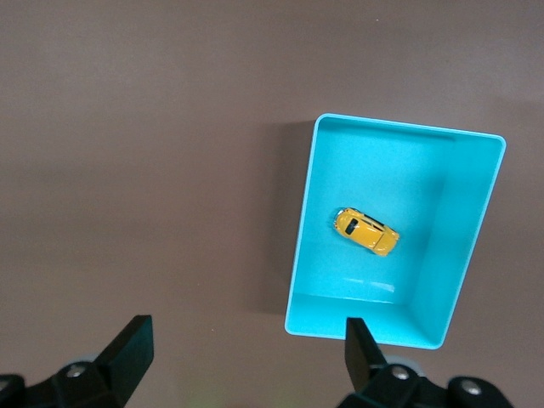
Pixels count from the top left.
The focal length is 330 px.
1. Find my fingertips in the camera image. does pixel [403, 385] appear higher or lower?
lower
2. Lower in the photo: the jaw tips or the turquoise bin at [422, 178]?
the jaw tips
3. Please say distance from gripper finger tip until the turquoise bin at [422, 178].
449 mm
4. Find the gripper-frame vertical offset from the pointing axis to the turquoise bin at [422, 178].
up 60 mm
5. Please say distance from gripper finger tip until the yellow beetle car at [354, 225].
373 mm
